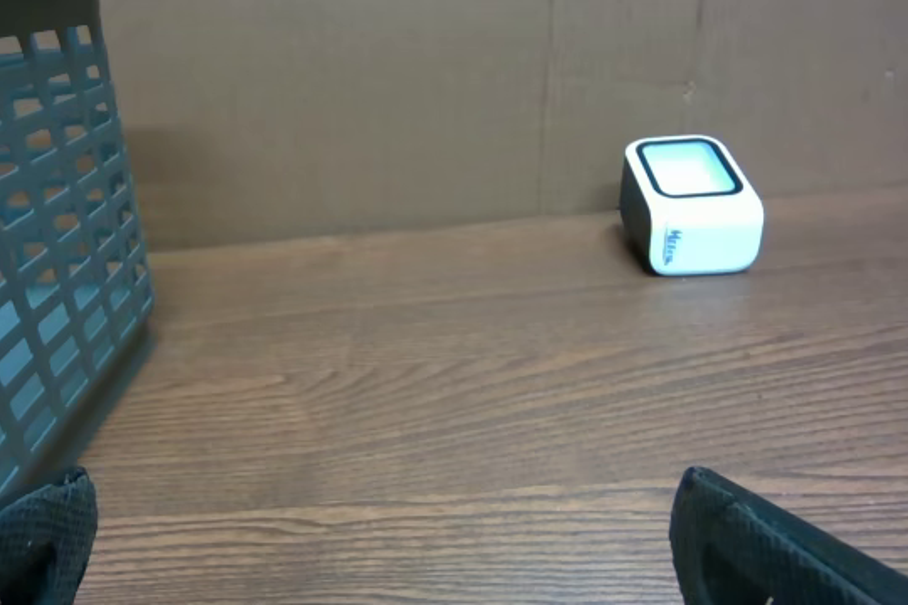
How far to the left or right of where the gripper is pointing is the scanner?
My estimate is 25.8 centimetres right.
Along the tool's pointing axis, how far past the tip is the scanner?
36.5 centimetres ahead.
